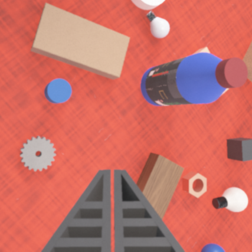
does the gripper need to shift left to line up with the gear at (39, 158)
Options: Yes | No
Yes
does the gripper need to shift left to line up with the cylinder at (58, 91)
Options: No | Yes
Yes
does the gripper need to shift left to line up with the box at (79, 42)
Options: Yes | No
Yes
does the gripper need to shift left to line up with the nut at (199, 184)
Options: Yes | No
No
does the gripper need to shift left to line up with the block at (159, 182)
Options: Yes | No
No
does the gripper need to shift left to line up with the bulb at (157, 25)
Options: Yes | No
No
